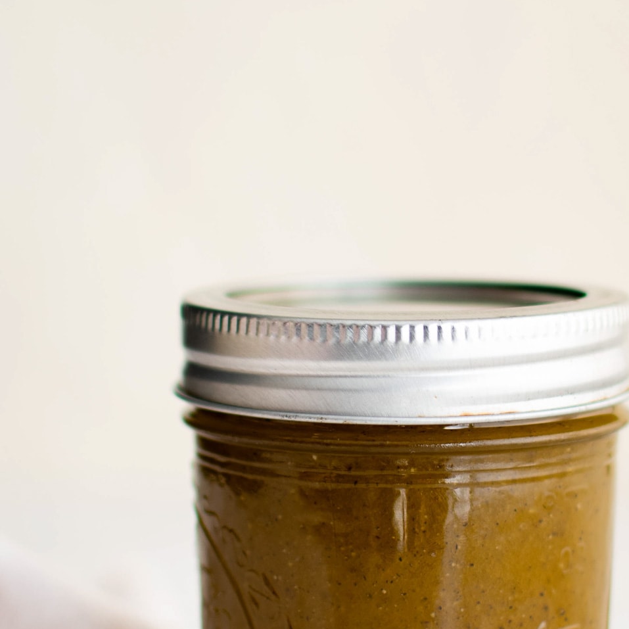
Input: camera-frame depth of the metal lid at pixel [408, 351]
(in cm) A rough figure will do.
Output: 31 centimetres.
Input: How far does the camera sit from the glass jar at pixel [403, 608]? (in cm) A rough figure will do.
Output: I'd say 32 centimetres.
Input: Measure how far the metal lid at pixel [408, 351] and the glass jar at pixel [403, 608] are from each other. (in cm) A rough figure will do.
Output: I'd say 4 centimetres.
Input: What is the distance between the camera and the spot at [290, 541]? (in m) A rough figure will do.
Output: Close to 0.32 metres.
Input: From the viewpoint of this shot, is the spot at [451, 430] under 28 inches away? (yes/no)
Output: Yes.
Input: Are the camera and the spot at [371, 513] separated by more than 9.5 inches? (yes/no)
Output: Yes.
